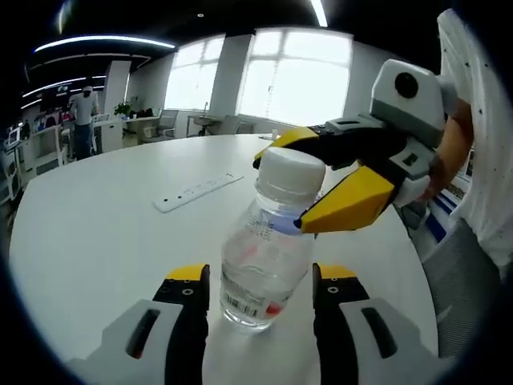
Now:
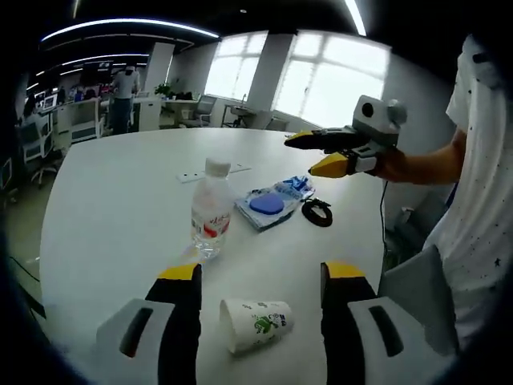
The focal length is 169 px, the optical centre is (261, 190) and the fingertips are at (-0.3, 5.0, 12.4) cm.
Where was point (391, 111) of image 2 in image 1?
[441, 89]
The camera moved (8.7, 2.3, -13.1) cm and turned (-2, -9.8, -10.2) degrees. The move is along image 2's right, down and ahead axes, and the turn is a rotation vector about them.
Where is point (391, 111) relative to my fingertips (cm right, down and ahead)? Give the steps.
In image 1: (441, 89)
Lens distortion: too large to triangulate
Depth ≈ 17.4 cm
Right of the camera ≈ 19.3 cm
Down from the camera ≈ -11.7 cm
Offset = (right, down, depth) - fingertips = (19.3, -11.7, 17.4) - (-0.3, 5.0, 12.4) = (19.6, -16.7, 5.0) cm
Between the fingers? no
